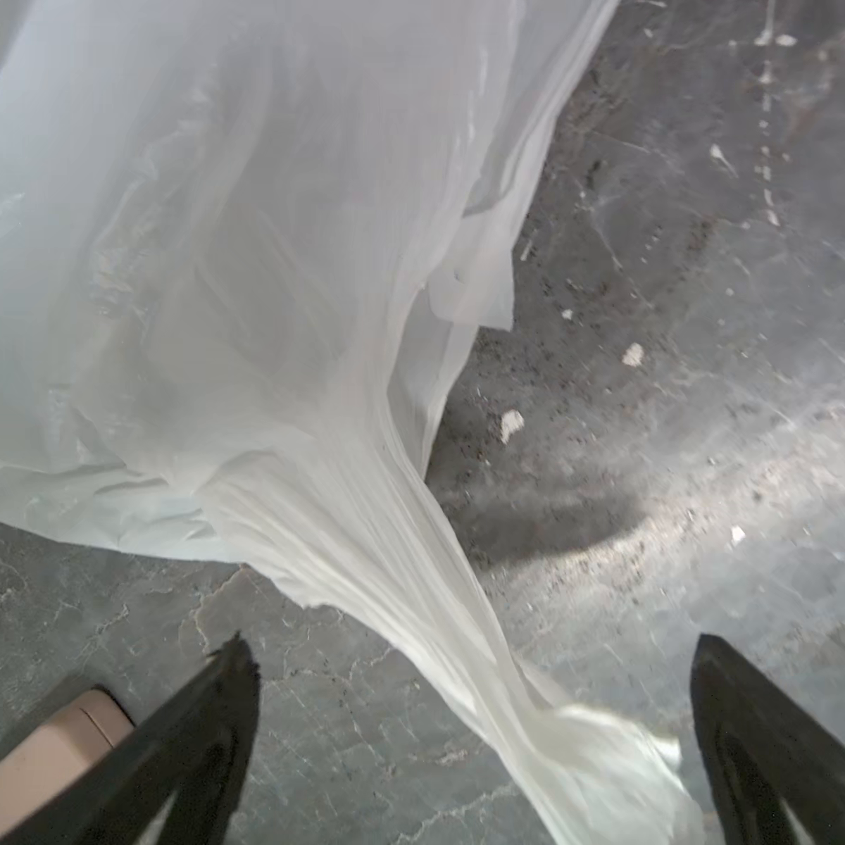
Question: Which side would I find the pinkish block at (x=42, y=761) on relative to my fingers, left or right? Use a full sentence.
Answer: Horizontally, the pinkish block at (x=42, y=761) is offset from the gripper to the left.

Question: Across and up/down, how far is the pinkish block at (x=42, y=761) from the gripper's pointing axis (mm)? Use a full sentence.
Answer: It's 249 mm left and 208 mm down in the gripper's frame.

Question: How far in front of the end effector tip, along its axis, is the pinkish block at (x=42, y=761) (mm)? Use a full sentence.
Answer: The pinkish block at (x=42, y=761) lies ahead of the gripper tips, along the gripper axis, by 93 mm.

